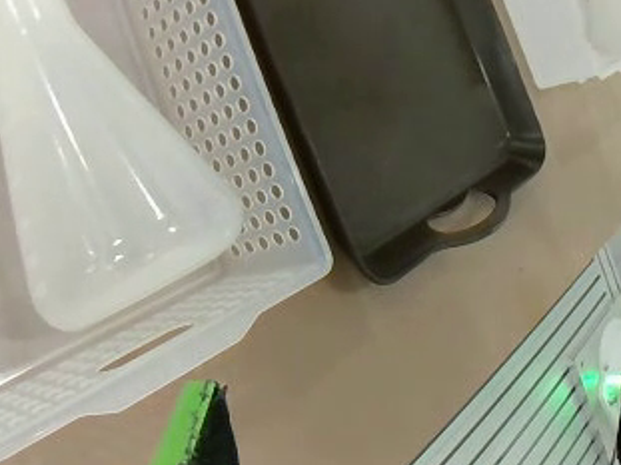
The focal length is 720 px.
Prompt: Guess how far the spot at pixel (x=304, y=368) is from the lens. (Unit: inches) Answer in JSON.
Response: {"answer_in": 17.4}

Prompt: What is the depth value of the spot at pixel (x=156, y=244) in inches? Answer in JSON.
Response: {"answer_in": 11.7}

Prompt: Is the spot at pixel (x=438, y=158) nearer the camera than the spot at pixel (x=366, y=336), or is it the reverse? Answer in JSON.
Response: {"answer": "spot at pixel (x=366, y=336)"}

